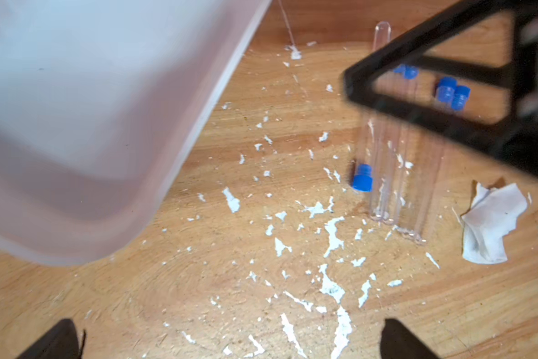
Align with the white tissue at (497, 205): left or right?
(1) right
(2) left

(1)

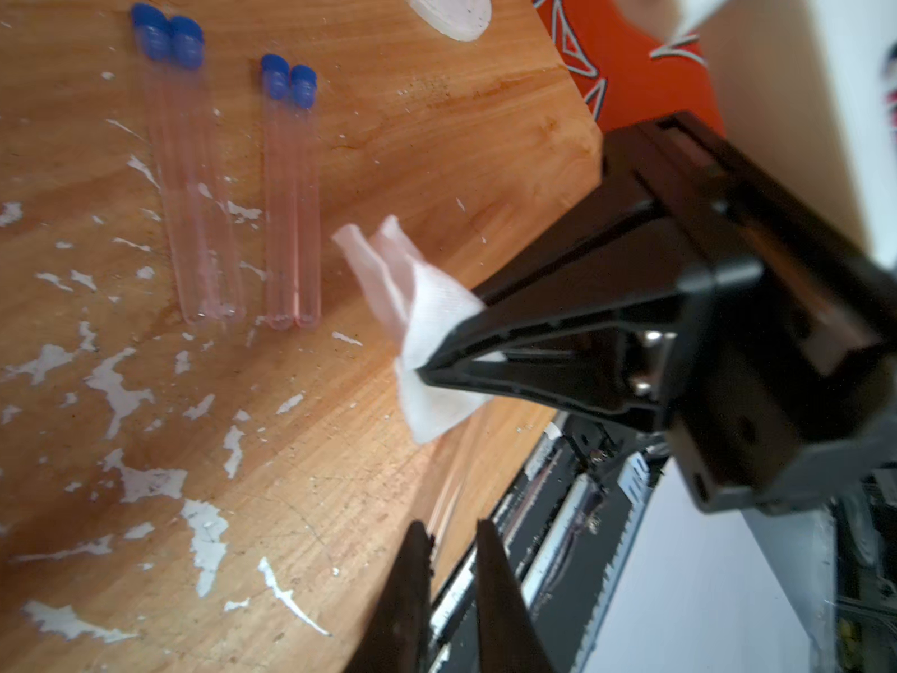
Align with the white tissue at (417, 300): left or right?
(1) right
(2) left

(2)

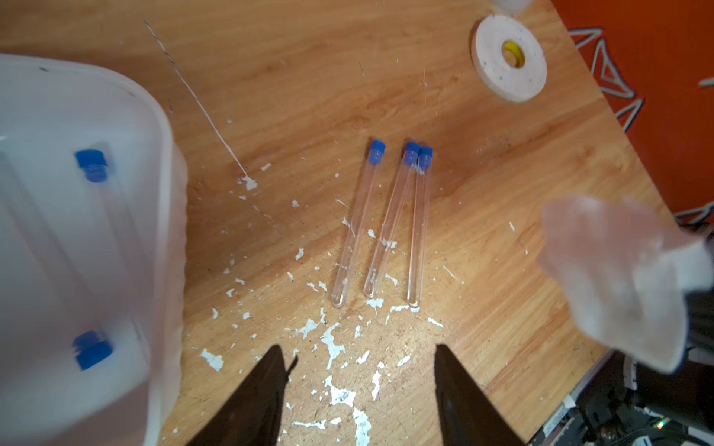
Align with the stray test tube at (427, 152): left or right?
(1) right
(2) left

(1)

